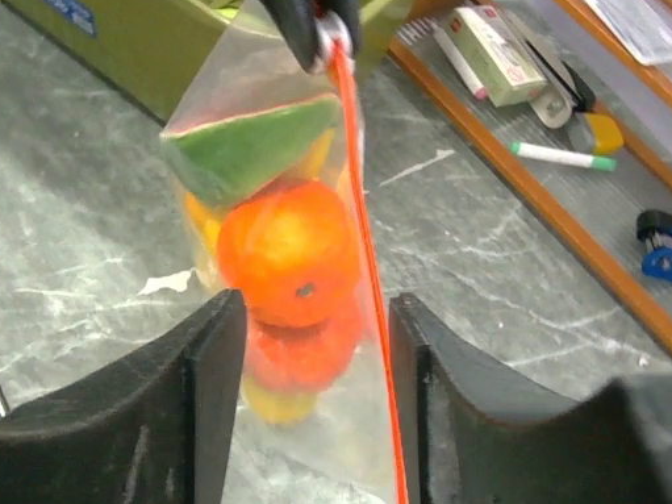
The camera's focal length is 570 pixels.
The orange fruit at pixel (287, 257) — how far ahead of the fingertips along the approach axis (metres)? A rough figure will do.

0.06 m.

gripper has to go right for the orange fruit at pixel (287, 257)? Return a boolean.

False

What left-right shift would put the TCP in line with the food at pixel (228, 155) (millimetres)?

40 mm to the left or so.

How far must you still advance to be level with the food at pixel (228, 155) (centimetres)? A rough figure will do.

Around 9 cm to go.

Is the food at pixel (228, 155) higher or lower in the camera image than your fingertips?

The food at pixel (228, 155) is higher in the camera image.

